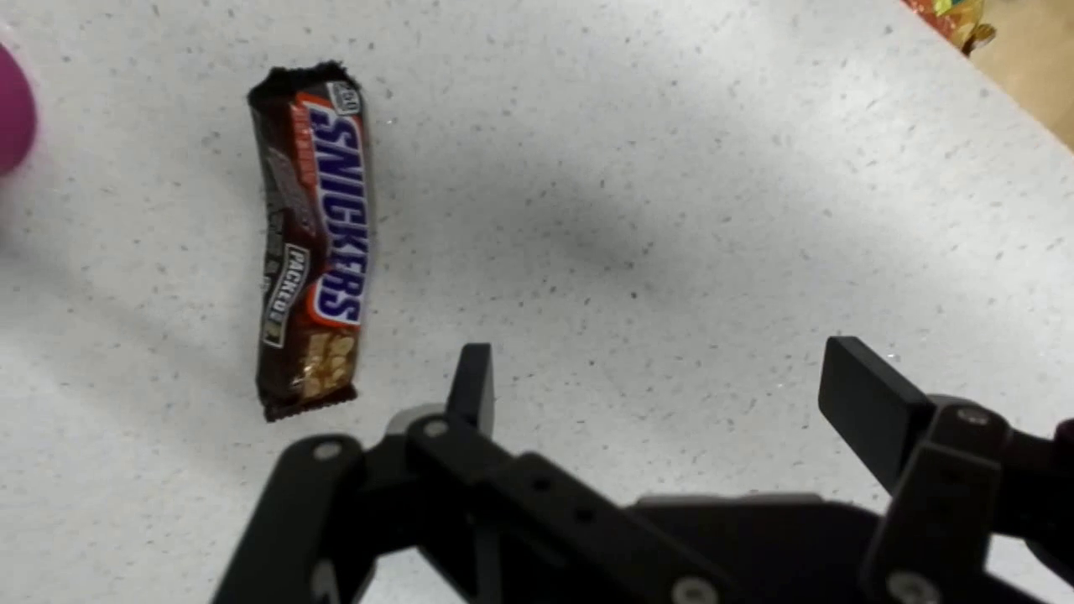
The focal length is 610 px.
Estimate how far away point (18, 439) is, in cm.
26.7
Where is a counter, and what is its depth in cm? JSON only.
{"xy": [587, 210], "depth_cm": 21.9}
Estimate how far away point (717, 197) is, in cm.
21.4
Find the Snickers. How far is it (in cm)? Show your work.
Location: (315, 244)
Opposite edges: (308, 67), (319, 407)
Size in the image = √((319 - 308)² + (407 - 67)²) = 340 px
True size ≈ 12.0 cm
Depth = focal length · true size / size in the image = 610 · 12.0 / 340 = 21.5 cm
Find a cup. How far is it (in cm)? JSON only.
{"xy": [13, 111], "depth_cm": 21.0}
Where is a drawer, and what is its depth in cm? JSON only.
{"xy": [1036, 70], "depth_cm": 33.3}
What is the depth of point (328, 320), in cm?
21.5
